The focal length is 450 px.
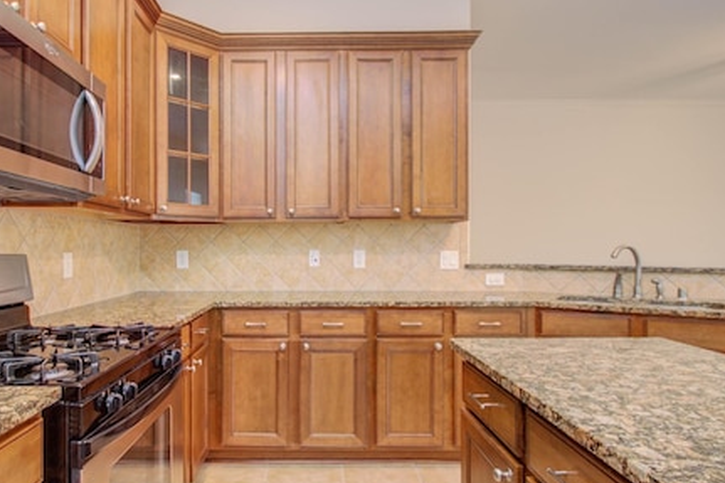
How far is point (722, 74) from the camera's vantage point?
483cm

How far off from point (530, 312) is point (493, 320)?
0.21 m

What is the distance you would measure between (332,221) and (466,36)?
1320 millimetres

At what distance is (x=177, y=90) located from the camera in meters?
2.45

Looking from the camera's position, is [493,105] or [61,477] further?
[493,105]

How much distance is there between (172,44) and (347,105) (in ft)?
3.43

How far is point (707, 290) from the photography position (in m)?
3.11

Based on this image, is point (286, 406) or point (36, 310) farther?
point (286, 406)

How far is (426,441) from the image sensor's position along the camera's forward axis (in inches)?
100

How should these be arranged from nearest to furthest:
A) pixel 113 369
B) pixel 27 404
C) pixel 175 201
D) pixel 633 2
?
pixel 27 404
pixel 113 369
pixel 175 201
pixel 633 2

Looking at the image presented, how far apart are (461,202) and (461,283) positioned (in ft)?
2.02

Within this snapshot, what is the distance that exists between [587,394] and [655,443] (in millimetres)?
239

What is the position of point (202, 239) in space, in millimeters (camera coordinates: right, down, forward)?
(-1070, -11, 2887)

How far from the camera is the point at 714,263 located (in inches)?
218

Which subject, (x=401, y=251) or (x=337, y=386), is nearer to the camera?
(x=337, y=386)

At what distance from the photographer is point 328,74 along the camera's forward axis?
2697mm

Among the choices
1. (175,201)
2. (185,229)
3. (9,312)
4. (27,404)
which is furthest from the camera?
(185,229)

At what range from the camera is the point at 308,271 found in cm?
298

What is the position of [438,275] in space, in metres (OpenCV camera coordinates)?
(0.47, 0.23, 3.12)

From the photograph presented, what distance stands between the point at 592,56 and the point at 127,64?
3.90 meters

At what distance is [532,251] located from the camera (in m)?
5.45

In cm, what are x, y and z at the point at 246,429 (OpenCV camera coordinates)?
(-65, 103, 241)

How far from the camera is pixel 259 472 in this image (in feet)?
7.79
